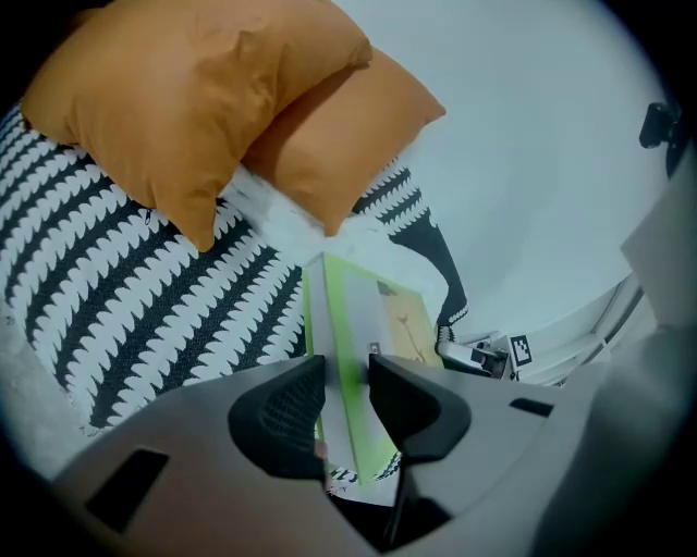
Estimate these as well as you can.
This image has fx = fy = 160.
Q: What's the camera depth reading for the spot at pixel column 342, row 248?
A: about 327 millimetres
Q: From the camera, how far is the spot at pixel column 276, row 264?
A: about 282 millimetres
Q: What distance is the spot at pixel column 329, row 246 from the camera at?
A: about 304 millimetres
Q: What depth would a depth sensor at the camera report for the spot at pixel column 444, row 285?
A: about 522 millimetres
